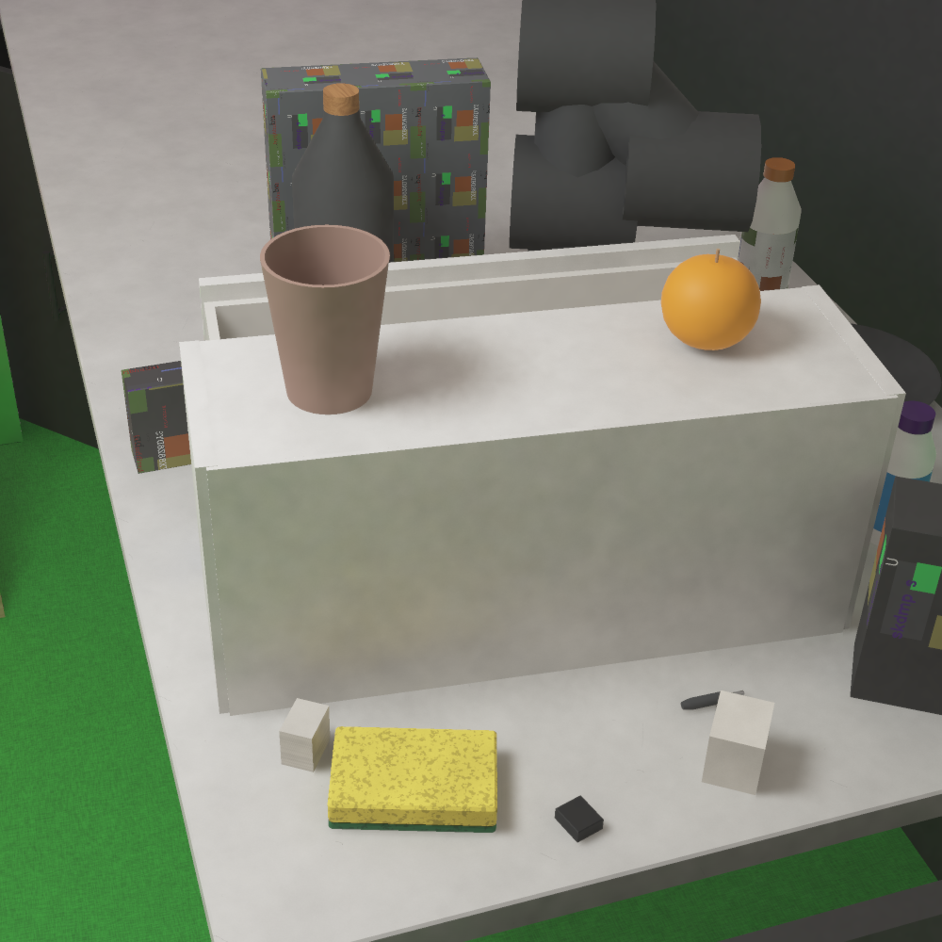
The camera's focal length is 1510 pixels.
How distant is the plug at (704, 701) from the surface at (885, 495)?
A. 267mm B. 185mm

A

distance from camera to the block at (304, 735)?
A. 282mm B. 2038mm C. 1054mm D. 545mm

C

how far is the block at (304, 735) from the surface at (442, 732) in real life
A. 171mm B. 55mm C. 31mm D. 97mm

D

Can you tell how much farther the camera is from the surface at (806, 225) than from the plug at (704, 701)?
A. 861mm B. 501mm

A

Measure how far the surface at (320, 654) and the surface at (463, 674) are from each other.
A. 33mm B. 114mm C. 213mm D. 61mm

B

